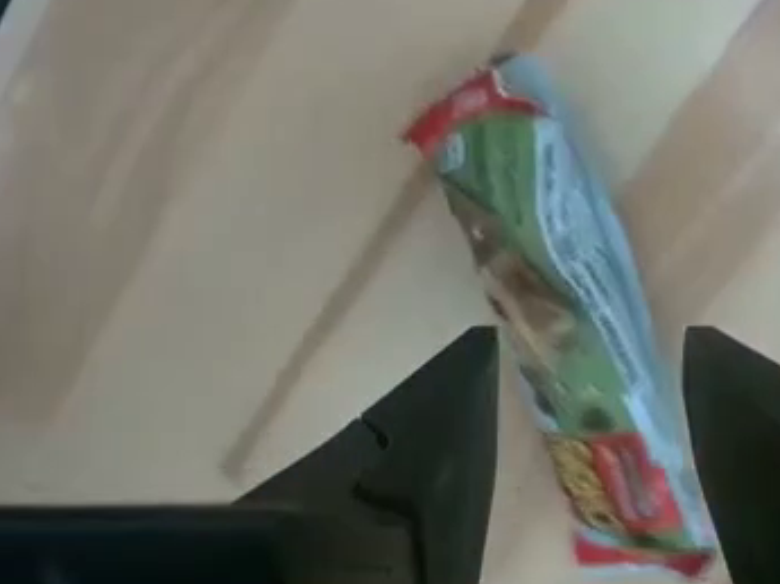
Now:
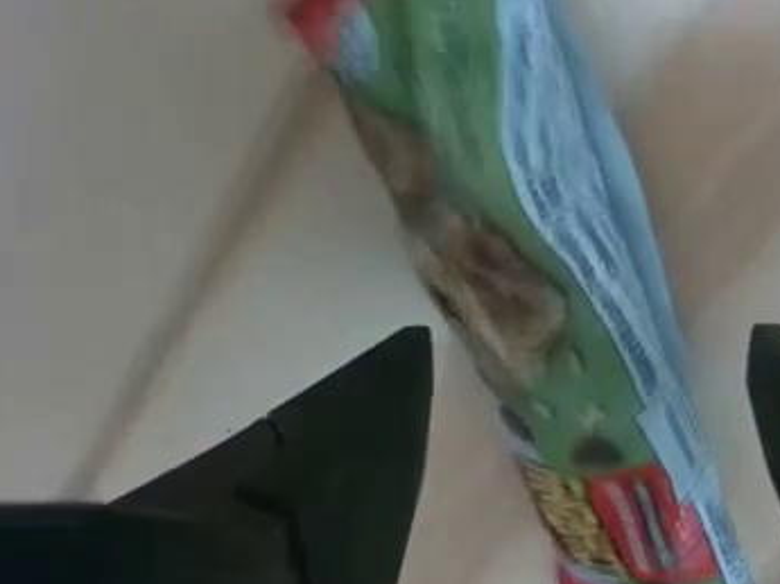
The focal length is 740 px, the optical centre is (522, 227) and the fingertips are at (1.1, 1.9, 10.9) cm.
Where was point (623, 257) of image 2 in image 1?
[615, 291]
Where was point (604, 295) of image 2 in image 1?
[600, 312]
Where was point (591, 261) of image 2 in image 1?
[592, 291]
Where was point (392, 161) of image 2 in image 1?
[470, 222]
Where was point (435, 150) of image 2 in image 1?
[496, 218]
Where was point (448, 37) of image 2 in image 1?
[506, 152]
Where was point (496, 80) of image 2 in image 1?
[533, 178]
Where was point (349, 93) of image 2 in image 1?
[446, 184]
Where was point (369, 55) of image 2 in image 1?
[460, 161]
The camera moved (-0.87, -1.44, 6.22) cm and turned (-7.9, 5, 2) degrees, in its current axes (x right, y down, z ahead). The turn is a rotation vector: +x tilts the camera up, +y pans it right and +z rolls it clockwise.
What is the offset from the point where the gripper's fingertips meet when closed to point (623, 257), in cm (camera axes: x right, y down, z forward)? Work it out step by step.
Same point in image 1: (615, 291)
Lens distortion: small
Corrected for the turn = (615, 291) rotated by (7.9, -5, -2) degrees = (550, 187)
Parallax in x = 550 - 623 = -73 px
Pixels from centre = 550 - 522 = 28 px
Depth = (focal length × move right - pixels from centre × move ahead) / parallax = (740 × (-0.87) - 28 × 6.22) / (-73) = (-643.8 - 174.16) / (-73) = -817.96 / (-73) = 11.2 cm
Right of the camera = (x - centre x) × depth / focal length = (623 - 522) × 11.2 / 740 = 1.5 cm
Down from the camera = (y - centre y) × depth / focal length = (257 - 227) × 11.2 / 740 = 0.5 cm
From the fingertips = (right, down, depth) - fingertips = (1.5, 0.5, 11.2) - (1.1, 1.9, 10.9) = (0.4, -1.4, 0.3) cm
Between the fingers? maybe
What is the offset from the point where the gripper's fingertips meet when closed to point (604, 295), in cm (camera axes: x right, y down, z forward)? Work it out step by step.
Same point in image 1: (600, 312)
Lens distortion: small
Corrected for the turn = (600, 312) rotated by (7.9, -5, -2) degrees = (536, 208)
Parallax in y = 208 - 295 = -87 px
Pixels from centre = 208 - 227 = -19 px
Depth = (focal length × move down - pixels from centre × move ahead) / parallax = (740 × (-1.44) - (-19) × 6.22) / (-87) = (-1065.6 - (-118.18)) / (-87) = -947.42 / (-87) = 10.9 cm
Right of the camera = (x - centre x) × depth / focal length = (604 - 522) × 10.9 / 740 = 1.2 cm
Down from the camera = (y - centre y) × depth / focal length = (295 - 227) × 10.9 / 740 = 1.0 cm
From the fingertips = (right, down, depth) - fingertips = (1.2, 1.0, 10.9) - (1.1, 1.9, 10.9) = (0.1, -0.9, 0.0) cm
Between the fingers? yes
